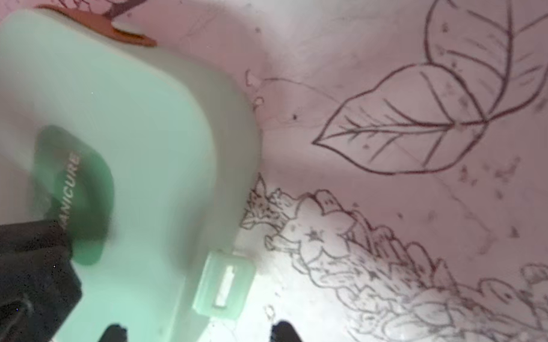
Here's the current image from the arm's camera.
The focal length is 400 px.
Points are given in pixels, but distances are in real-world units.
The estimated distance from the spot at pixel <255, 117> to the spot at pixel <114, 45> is 1.9 inches.
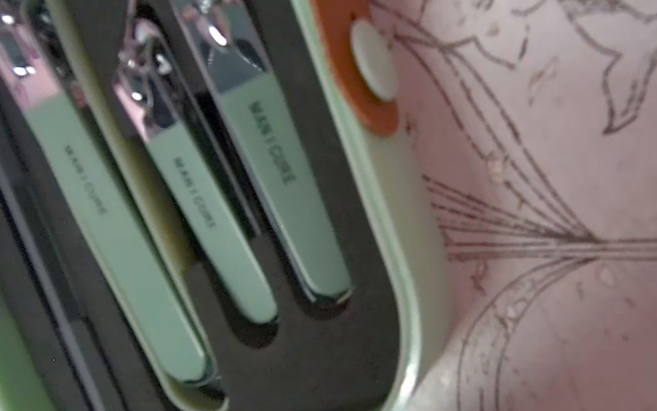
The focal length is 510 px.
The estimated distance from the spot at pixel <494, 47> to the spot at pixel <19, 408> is 4.9 inches.
